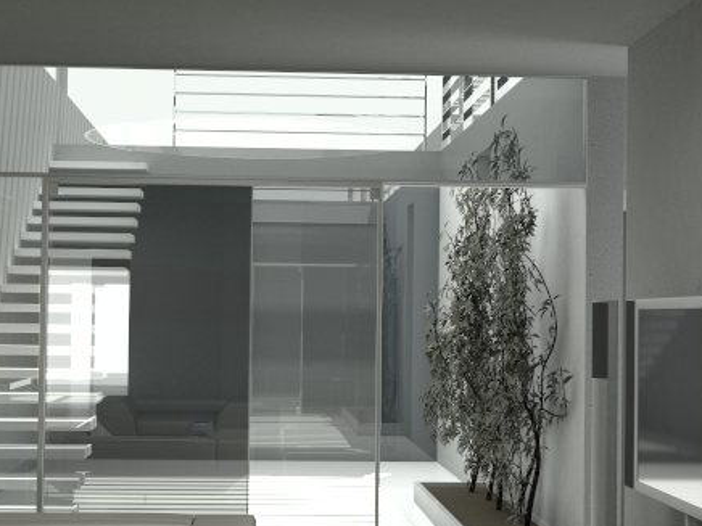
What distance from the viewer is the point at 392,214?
13792 mm

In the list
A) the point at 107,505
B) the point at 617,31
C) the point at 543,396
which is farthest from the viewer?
the point at 543,396

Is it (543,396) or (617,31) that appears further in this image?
(543,396)

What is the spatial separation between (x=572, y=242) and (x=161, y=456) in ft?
8.42

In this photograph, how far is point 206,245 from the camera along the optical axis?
7520 millimetres

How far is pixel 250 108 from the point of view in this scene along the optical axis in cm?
760

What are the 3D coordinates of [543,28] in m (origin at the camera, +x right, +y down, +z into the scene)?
(0.87, -1.06, 6.49)

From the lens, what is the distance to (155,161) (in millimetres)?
7558

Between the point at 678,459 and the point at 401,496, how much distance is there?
599cm

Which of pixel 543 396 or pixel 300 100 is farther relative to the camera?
pixel 543 396

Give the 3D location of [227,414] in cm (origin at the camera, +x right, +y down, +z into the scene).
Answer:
(-65, 80, 749)

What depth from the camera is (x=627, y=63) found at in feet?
24.1

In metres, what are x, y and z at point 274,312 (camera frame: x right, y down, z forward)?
(-0.40, 0.26, 7.53)

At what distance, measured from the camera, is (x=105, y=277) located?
24.5ft

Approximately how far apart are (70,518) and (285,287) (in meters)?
2.31

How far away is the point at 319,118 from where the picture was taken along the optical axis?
7627mm

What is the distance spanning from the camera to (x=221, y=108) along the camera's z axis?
7.59 meters

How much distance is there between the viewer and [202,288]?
7509 millimetres

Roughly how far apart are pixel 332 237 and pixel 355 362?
2.22ft

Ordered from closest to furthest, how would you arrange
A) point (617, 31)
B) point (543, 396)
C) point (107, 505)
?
point (617, 31) → point (107, 505) → point (543, 396)

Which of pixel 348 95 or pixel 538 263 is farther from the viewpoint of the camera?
pixel 538 263

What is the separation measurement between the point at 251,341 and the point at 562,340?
1.88m

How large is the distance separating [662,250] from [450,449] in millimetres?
6822
